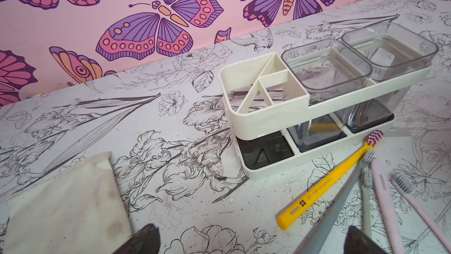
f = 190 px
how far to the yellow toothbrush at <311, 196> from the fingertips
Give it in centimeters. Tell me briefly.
It's 14.3cm.
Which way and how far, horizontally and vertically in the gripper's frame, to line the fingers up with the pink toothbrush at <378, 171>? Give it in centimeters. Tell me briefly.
Move the gripper 16.0cm right and 6.3cm down.
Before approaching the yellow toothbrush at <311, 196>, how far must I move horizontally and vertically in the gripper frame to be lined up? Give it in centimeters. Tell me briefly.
Move 7.0cm right and 7.5cm down.
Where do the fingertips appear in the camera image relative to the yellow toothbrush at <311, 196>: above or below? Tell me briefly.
The fingertips appear below the yellow toothbrush at <311, 196> in the camera image.
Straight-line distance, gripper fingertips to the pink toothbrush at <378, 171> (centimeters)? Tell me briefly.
21.3cm from the fingertips.
